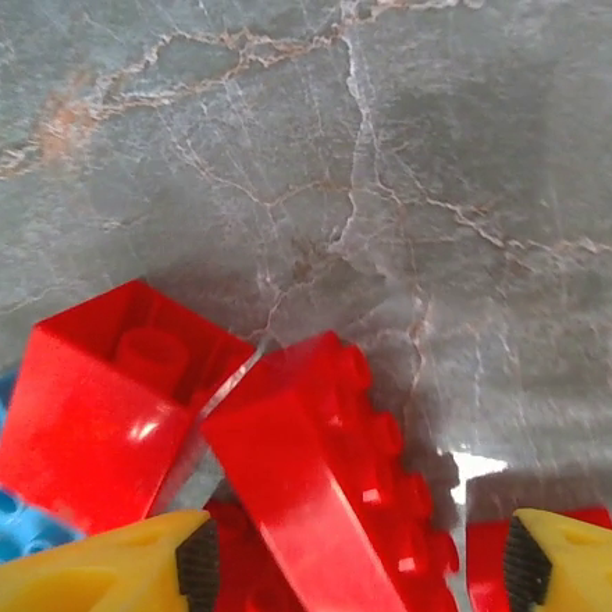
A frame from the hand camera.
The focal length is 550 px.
The side of the image the upturned red brick near [105, 417] must move toward to reach the tilted long red brick near [312, 515] is the right.
The answer for where the upturned red brick near [105, 417] is vertically in the image relative to the tilted long red brick near [312, 515] is up.
